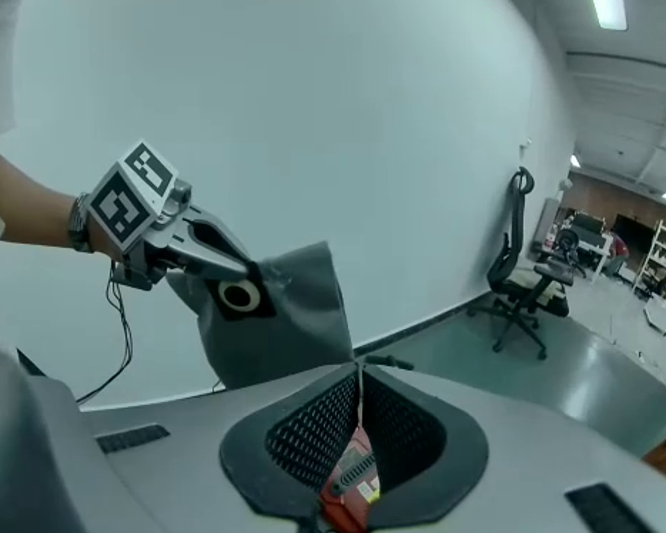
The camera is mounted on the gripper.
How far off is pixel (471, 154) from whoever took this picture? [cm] 84.1cm.
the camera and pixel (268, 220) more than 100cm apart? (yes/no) No.
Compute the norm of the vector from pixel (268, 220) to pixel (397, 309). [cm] Around 82.4cm.
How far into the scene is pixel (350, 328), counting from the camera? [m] Its depth is about 1.027m.
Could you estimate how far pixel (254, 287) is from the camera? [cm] 27.7cm from the camera.
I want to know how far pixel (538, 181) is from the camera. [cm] I'd say 129.3cm.
